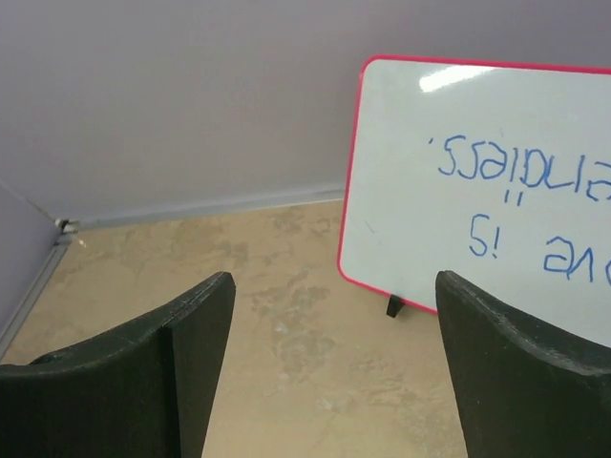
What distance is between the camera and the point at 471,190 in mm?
453

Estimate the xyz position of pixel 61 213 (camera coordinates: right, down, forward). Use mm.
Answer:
(-543, -35, 966)

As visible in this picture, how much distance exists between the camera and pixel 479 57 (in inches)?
19.98

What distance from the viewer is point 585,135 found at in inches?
14.76

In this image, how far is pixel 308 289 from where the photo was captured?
0.634m

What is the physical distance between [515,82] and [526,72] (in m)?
0.013

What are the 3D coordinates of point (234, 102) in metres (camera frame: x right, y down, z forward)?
(-0.106, -0.191, 0.639)

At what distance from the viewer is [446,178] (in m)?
0.468

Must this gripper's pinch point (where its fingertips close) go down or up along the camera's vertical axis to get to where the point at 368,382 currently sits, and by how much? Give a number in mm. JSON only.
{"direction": "down", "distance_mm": 176}

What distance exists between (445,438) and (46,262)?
0.879 m

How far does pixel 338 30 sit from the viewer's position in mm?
517

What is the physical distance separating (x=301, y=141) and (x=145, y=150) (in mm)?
287

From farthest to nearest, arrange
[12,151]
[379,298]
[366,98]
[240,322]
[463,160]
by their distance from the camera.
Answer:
[12,151] > [240,322] > [379,298] > [366,98] > [463,160]

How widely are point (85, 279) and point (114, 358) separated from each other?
2.798ft

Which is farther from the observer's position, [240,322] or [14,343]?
[14,343]

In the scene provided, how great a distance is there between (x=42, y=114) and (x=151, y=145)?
7.12 inches

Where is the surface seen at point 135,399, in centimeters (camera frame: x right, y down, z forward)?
(-3.2, 3.2, 8.0)

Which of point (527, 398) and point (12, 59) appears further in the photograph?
point (12, 59)

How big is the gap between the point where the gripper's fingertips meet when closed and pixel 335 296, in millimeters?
469

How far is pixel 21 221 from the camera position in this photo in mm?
926

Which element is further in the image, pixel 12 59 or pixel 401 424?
pixel 12 59

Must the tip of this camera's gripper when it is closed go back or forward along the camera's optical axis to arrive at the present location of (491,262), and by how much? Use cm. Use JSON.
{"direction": "forward", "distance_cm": 30.5}

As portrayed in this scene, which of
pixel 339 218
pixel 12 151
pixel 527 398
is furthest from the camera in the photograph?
pixel 12 151

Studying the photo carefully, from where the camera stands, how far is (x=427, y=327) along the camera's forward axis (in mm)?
531

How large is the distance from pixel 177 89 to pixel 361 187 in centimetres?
32.1

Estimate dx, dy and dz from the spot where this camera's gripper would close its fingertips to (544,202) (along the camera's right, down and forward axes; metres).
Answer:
(0.237, -0.045, 0.260)

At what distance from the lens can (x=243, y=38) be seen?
552 mm
